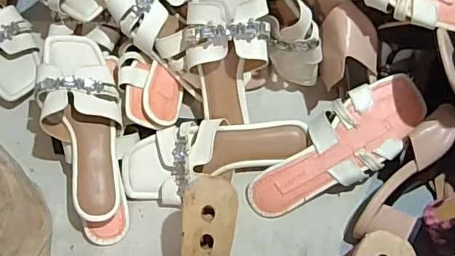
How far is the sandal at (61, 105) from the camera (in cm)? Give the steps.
Endpoints: (68, 35), (98, 223)
Actual size ≈ 23.8 cm
Size in the image = √((98 − 68)² + (223 − 35)²) = 190 px
Focal length ≈ 450 px
Distance = focal length × actual size ÷ size in the image = 450 × 23.8 ÷ 190 = 56.4 cm
